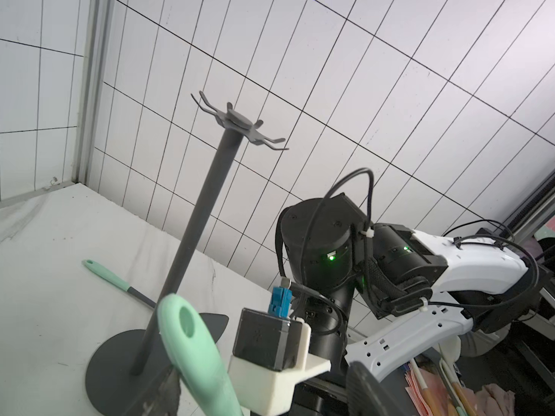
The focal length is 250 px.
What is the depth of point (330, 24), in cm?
49.6
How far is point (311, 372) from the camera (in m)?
0.16
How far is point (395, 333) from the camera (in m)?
0.41
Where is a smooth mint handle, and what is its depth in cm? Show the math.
Location: (98, 269)
Edge pixels: (84, 260), (128, 289)
Size in pixels = sqrt((128 - 84)**2 + (289 - 260)**2) = 53 px
Physical size ~ 10.5 cm
Distance from the camera = focal length * physical size / size in pixels = 250 * 10.5 / 53 = 49.5 cm
